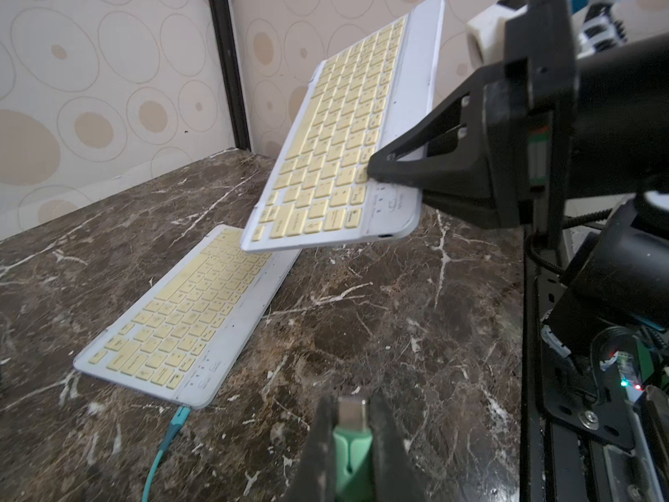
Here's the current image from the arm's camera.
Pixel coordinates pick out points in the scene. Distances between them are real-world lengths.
<question>How much distance lies between the point at (190, 227) and the point at (38, 407), point to point? Reply in plain English.</question>
<answer>Measured in 3D, the distance from the point at (190, 227) to the point at (38, 407) is 271 millimetres.</answer>
<question>Which has the larger depth value, the point at (38, 407) or the point at (190, 227)? Reply in plain English.</question>
<answer>Of the point at (38, 407) and the point at (190, 227), the more distant from the viewpoint is the point at (190, 227).</answer>
<question>Verify: the point at (305, 358) has smaller depth from the camera than the point at (254, 36).</question>
<answer>yes</answer>
<question>What is the distance between the camera and the point at (116, 293)? Reply in plain English.</question>
<answer>The photo places the point at (116, 293) at a depth of 364 millimetres.</answer>
<question>Can you measure the point at (88, 428) to the point at (236, 448)? Reply in plain English.</question>
<answer>Taking depth into account, the point at (88, 428) and the point at (236, 448) are 128 millimetres apart.</answer>
<question>Please report the distance between the lens and the point at (88, 428). Reply in plain English.</question>
<answer>From where the picture was taken, the point at (88, 428) is about 248 millimetres away.</answer>
<question>Find the distance between the point at (236, 448) and the camera. Reply in plain English.</question>
<answer>The depth at the point at (236, 448) is 234 millimetres.</answer>
